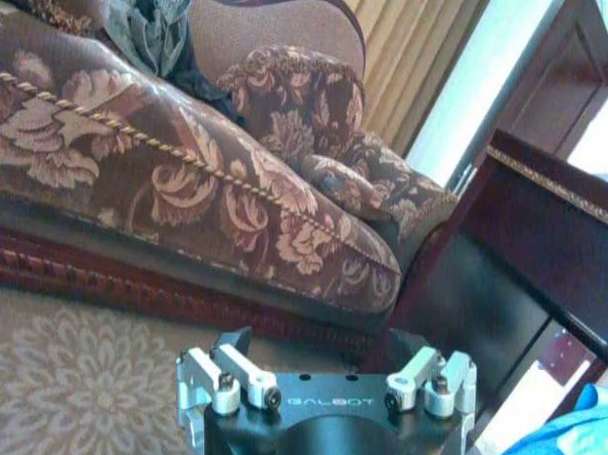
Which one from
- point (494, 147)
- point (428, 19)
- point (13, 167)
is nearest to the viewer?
point (13, 167)

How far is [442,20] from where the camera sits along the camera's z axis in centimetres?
294.0

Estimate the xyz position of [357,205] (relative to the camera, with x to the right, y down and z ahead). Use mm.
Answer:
(210, -65, 1256)

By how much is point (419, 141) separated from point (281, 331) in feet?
7.748

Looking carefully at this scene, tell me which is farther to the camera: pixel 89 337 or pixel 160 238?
pixel 89 337

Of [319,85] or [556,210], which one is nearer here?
[556,210]

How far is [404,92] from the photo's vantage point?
323.3 cm

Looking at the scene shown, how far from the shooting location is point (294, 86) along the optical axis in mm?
1475

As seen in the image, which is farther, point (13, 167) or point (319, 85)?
point (319, 85)

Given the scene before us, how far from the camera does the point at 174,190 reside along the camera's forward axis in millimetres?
675

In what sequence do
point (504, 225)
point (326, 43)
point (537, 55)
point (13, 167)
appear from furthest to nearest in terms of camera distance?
point (537, 55) → point (326, 43) → point (504, 225) → point (13, 167)

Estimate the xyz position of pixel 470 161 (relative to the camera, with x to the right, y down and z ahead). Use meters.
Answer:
(1.255, -0.372, 2.389)

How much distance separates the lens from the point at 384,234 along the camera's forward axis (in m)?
1.371

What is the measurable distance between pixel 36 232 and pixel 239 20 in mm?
1162

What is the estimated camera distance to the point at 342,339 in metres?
1.326

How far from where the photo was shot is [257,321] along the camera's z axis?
104.0cm

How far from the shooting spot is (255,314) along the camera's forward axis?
102.9 centimetres

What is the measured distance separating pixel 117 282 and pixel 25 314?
190 mm

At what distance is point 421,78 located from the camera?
3198mm

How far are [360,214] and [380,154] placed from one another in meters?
0.492

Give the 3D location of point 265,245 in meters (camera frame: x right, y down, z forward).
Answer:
(-0.100, 0.036, 0.835)

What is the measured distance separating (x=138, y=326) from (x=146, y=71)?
56.7 cm

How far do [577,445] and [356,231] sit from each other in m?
0.726
